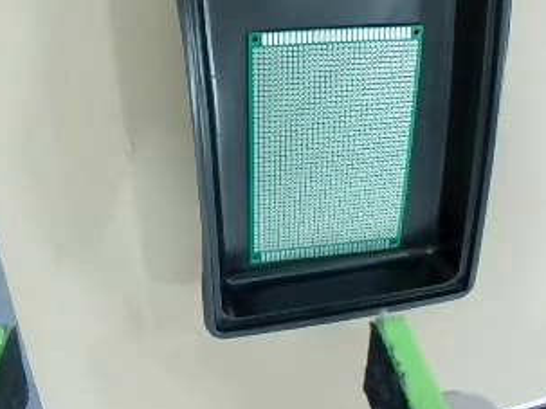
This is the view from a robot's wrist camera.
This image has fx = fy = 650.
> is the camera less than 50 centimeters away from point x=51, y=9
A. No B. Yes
B
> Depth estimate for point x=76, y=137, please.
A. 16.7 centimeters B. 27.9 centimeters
B
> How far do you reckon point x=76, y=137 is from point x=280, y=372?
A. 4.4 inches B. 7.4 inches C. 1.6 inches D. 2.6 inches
B
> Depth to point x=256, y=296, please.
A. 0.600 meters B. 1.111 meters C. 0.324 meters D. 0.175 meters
C
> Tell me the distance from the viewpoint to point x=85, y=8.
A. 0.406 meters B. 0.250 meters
B
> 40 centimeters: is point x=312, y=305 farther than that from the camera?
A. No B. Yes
A
